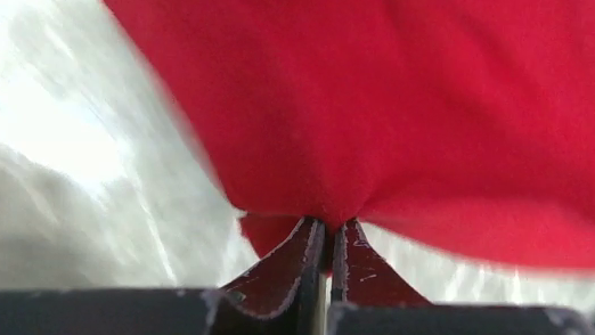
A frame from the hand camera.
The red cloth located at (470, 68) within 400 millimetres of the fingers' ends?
yes

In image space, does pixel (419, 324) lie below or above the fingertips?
below

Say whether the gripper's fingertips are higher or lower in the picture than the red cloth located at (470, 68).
lower

